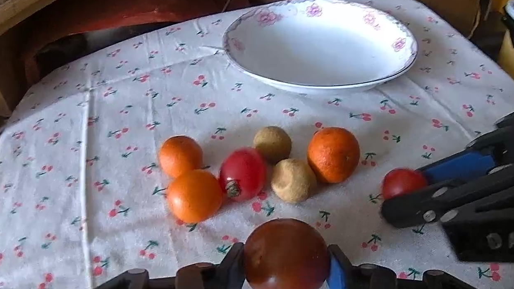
Input: To pass between the small orange fruit at (333, 152) and the red tomato at (243, 170) without going around either, which side of the red tomato at (243, 170) should the fingers skim past, left or right?
Output: Right.
Input: Which direction, right or left, is a sideways-moving arm going if it passes over the red tomato at (243, 170) before the small orange fruit at (333, 152)?
Output: Right.
